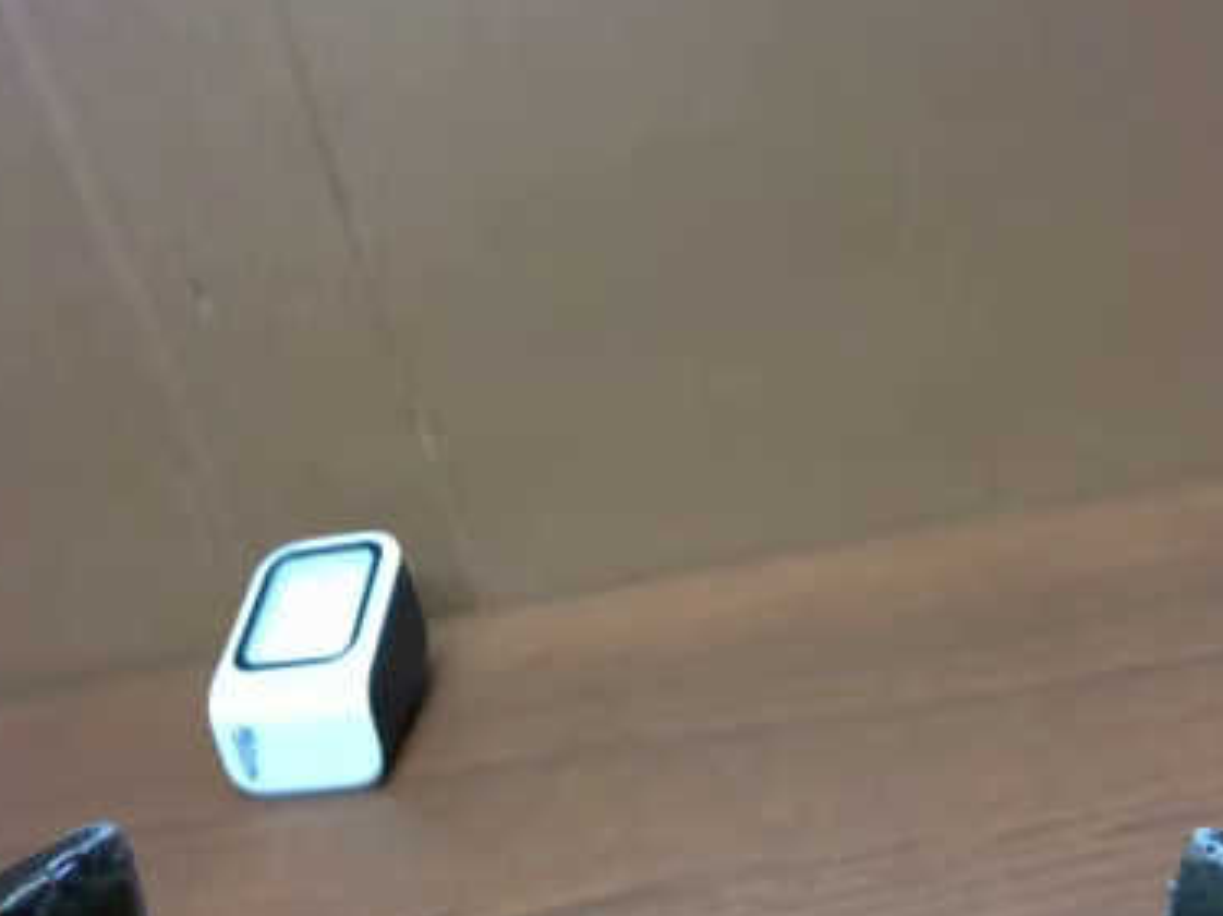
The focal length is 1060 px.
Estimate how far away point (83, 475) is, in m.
0.66
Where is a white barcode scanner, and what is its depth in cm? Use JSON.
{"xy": [318, 678], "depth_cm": 52.7}
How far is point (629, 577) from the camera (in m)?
0.68
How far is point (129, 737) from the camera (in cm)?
63.9
